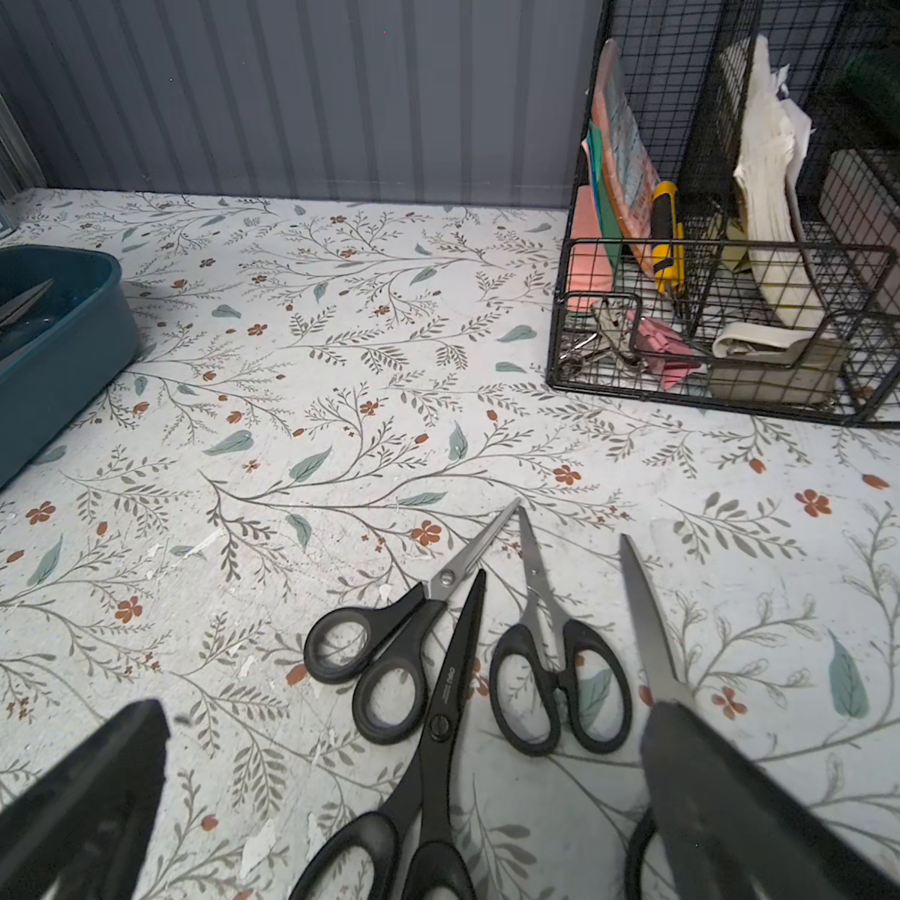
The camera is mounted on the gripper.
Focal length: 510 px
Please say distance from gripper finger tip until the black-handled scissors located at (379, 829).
13.1cm away.
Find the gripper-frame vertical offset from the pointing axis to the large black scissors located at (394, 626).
In the tool frame, the vertical correction needed to align with the large black scissors located at (394, 626) is 9.5cm down.
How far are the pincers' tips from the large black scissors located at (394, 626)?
The gap is 15.1cm.
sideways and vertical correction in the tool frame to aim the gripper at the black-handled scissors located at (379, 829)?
It's 1.3cm left and 12.1cm down in the gripper's frame.
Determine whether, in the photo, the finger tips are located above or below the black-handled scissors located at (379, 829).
In the photo, the finger tips are above the black-handled scissors located at (379, 829).
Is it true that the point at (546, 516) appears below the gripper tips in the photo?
No.
